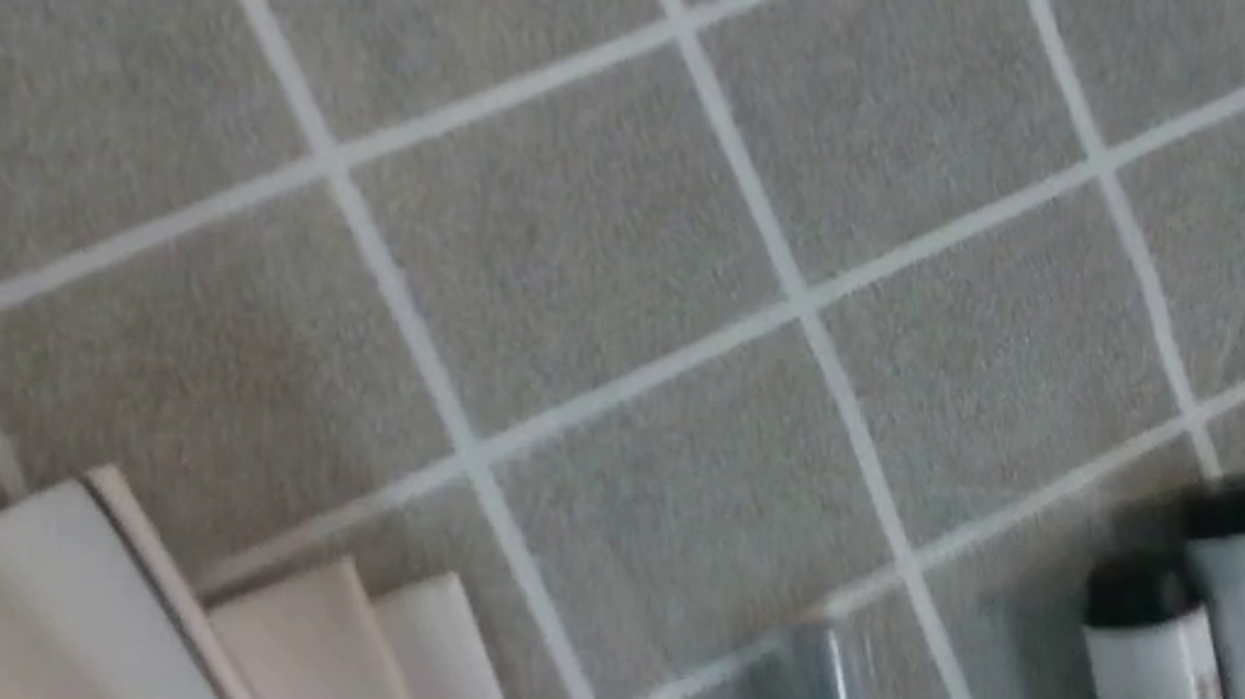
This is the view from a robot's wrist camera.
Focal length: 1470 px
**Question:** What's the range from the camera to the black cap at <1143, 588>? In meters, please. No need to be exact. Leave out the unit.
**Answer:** 0.20

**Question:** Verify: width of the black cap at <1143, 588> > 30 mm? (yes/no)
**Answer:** No.

